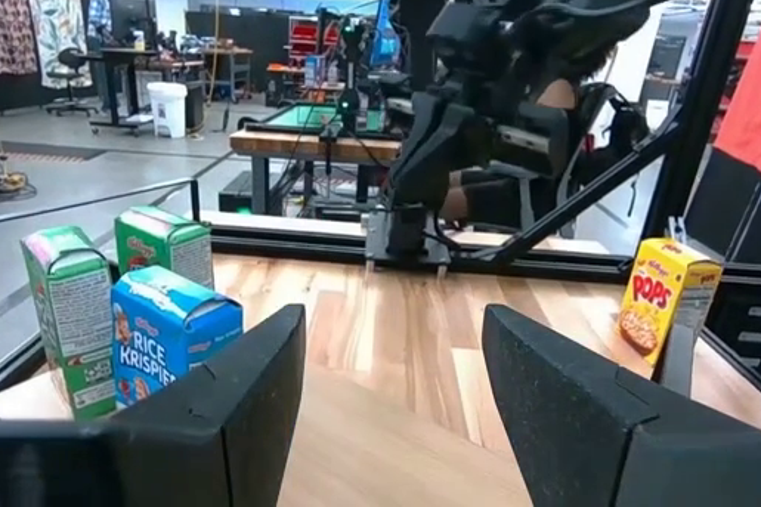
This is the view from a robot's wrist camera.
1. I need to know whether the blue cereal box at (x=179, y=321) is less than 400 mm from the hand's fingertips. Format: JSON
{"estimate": true}
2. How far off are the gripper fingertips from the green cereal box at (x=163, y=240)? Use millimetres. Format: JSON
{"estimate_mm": 295}
